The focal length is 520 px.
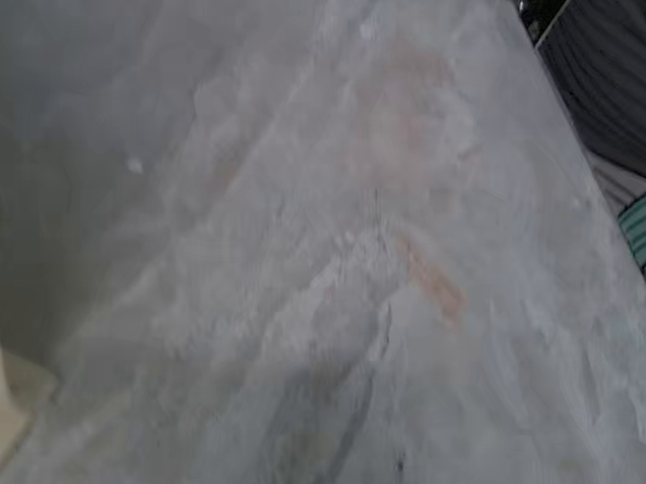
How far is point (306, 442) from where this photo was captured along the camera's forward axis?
0.760ft

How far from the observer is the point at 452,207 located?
34.2 cm

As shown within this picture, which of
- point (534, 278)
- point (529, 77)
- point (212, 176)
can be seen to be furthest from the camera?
point (529, 77)

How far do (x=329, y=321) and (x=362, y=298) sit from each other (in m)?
0.02

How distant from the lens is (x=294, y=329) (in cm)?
25.8

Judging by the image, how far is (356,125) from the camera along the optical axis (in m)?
0.35

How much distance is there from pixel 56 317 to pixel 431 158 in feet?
0.82

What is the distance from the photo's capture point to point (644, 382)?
317 mm

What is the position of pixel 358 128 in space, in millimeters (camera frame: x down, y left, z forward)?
(-72, -23, 352)

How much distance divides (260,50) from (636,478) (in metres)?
0.32

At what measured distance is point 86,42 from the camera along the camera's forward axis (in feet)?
1.03

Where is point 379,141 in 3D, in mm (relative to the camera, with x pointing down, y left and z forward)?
(-63, -37, 352)

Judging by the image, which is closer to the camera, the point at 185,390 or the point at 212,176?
the point at 185,390

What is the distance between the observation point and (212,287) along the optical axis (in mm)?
255

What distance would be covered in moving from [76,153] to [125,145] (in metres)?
0.03

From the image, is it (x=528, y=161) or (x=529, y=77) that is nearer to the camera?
(x=528, y=161)

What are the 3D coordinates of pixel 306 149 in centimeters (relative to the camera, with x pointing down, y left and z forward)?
(-5.4, 1.1, 32.5)

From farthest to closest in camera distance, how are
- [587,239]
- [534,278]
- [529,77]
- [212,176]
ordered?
[529,77]
[587,239]
[534,278]
[212,176]

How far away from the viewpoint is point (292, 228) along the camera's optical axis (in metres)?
0.29

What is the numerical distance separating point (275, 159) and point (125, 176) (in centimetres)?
8.9

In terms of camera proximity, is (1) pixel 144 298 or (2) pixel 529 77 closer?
(1) pixel 144 298

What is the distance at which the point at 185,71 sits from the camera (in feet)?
1.08

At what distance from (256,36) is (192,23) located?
1.83 inches
